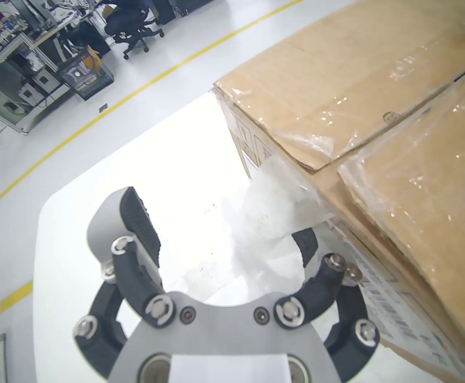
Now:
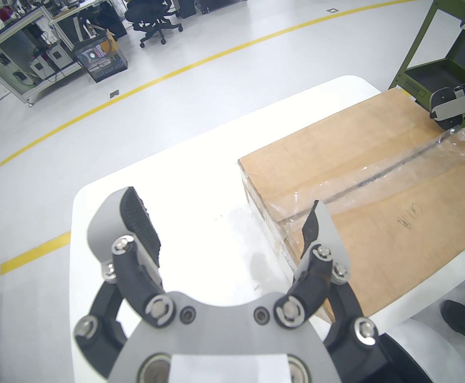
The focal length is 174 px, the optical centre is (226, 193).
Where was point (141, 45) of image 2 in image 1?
[125, 57]
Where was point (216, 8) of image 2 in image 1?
[195, 8]
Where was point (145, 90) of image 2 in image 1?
[133, 98]
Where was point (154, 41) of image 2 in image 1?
[137, 50]
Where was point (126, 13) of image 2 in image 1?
[105, 28]
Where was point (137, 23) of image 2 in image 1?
[118, 35]
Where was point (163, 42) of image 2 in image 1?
[146, 50]
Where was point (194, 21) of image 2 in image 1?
[175, 25]
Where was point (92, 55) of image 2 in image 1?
[77, 73]
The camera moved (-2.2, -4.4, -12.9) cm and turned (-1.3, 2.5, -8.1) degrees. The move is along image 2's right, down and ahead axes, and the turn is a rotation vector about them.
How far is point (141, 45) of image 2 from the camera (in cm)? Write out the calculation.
Same point in image 1: (125, 57)
Lens distortion: too large to triangulate
Estimated depth ≈ 233.1 cm
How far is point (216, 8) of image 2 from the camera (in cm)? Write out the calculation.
Same point in image 1: (195, 8)
Lens distortion: too large to triangulate
Estimated depth ≈ 250.1 cm
